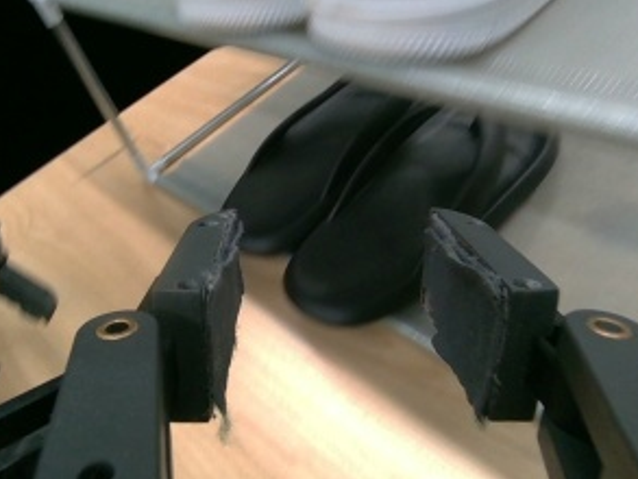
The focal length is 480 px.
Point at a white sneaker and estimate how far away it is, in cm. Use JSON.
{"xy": [403, 9], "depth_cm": 16.6}
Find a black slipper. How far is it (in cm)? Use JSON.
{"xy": [288, 190], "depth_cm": 38.2}
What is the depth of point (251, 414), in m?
0.302
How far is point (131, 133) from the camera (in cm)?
57.5
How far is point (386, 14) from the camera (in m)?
0.169
